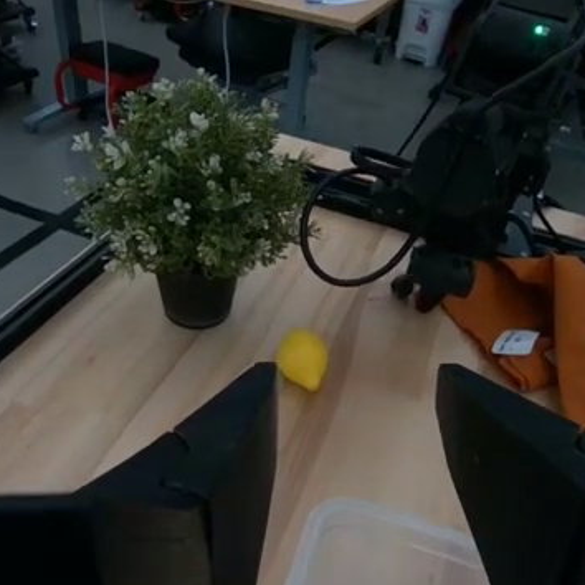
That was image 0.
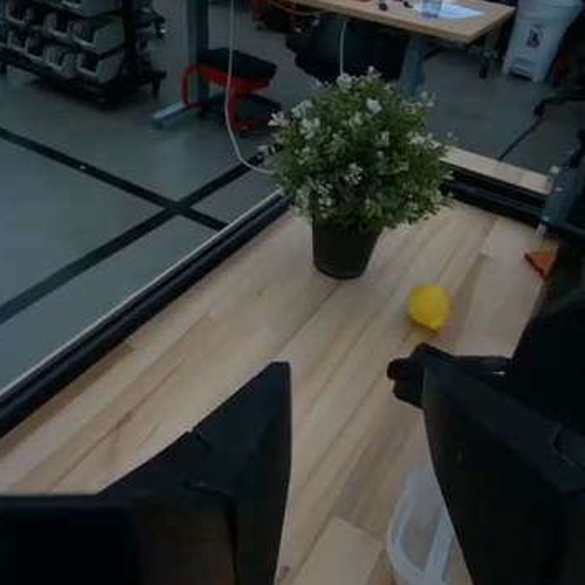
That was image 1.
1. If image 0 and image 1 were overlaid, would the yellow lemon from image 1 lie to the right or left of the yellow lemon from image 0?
right
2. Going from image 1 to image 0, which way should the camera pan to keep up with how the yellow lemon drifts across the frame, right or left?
left
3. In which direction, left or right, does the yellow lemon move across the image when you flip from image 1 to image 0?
left
